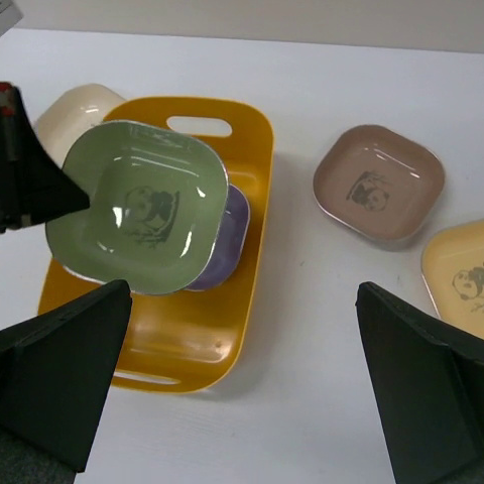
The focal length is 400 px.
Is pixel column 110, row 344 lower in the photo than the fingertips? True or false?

True.

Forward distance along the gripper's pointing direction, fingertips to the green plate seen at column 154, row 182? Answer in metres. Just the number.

0.196

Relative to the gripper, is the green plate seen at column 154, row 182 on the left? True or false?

True.

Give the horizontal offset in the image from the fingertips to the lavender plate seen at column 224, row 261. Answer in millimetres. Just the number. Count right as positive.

-31

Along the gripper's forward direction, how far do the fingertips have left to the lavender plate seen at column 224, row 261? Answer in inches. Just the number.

7.1

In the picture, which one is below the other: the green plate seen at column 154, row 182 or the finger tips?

The finger tips.

